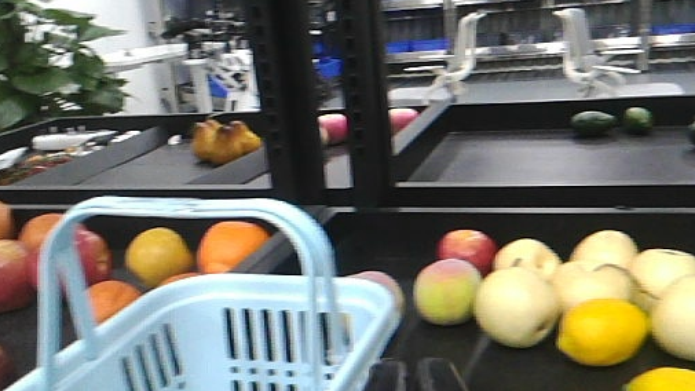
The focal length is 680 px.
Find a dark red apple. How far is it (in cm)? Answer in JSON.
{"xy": [2, 289], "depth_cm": 86.1}
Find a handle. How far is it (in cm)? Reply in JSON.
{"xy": [59, 256], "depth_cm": 41.9}
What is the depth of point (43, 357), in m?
0.416
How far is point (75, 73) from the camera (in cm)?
272.6
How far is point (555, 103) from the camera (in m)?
1.616
